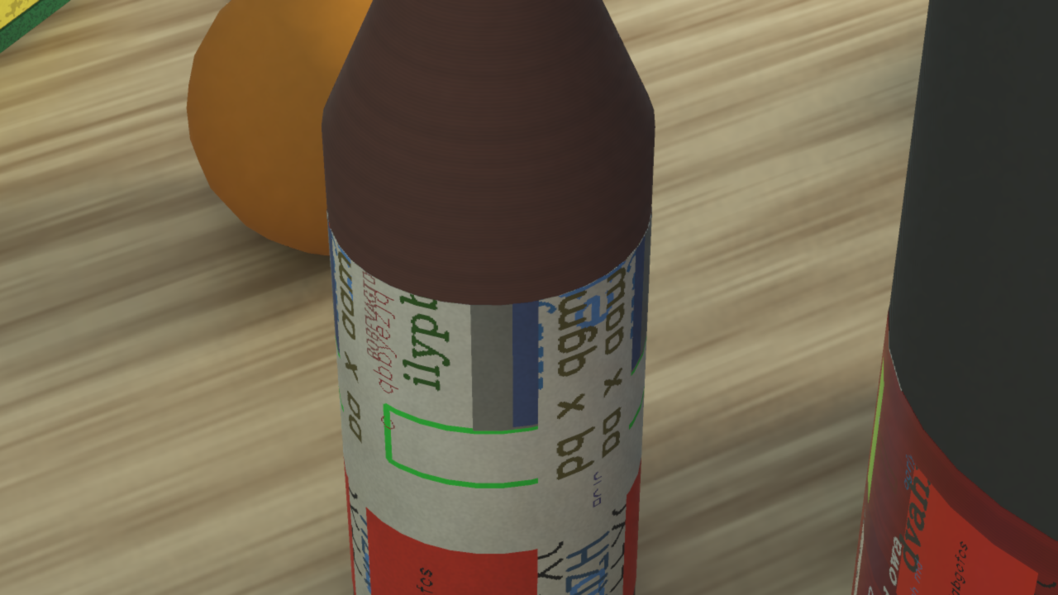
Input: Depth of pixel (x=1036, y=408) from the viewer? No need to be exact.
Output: 261 mm
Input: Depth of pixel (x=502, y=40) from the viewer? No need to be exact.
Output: 359 mm
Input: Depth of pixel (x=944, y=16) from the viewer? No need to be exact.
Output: 258 mm
